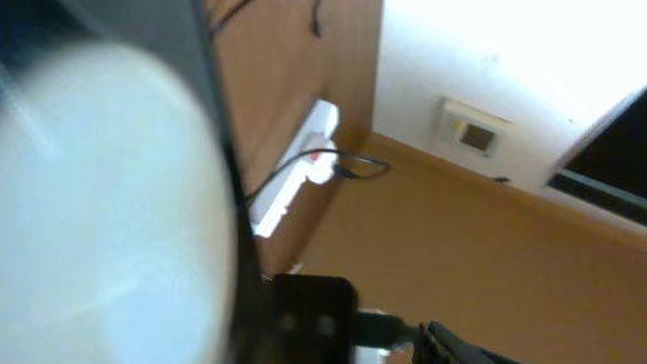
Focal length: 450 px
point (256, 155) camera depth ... 0.516 m
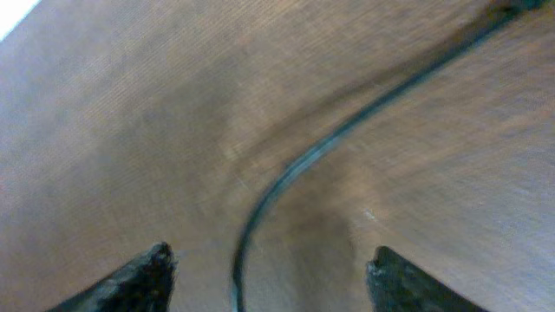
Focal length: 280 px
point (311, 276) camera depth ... 0.126 m
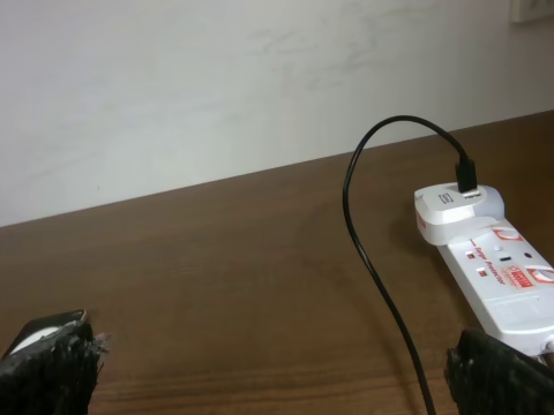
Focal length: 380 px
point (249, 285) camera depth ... 0.390 m
